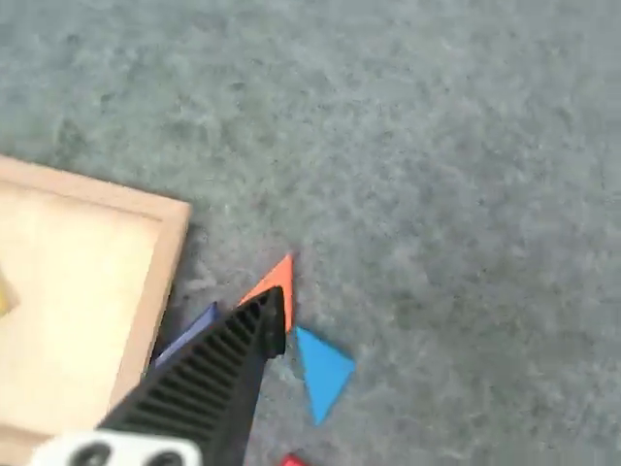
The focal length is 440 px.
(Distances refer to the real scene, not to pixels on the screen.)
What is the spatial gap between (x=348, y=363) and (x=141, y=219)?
117mm

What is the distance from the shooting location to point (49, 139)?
0.20 meters

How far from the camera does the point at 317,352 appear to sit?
20.6 cm

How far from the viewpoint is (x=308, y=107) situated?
0.740 ft

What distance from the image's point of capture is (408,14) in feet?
0.80

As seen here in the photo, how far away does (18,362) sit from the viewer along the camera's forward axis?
18.3cm

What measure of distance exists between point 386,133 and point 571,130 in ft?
0.38

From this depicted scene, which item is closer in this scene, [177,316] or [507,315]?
[177,316]

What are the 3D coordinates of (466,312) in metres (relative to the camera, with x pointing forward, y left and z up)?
(0.232, -0.077, -0.042)

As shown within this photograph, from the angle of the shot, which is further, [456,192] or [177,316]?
[456,192]

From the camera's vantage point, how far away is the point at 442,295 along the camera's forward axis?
0.23m

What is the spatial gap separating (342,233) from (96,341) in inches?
4.82

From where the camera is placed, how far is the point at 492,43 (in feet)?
0.83

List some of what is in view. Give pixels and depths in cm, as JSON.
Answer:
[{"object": "blue triangle", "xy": [320, 369], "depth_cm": 20.6}, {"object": "tray", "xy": [160, 282], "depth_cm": 19.8}]

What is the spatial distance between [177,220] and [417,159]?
12.7 centimetres

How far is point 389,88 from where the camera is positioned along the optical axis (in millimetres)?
236

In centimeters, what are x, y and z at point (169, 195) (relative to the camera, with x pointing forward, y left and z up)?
(20.7, 7.1, 1.8)

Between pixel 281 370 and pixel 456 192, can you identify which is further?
pixel 456 192
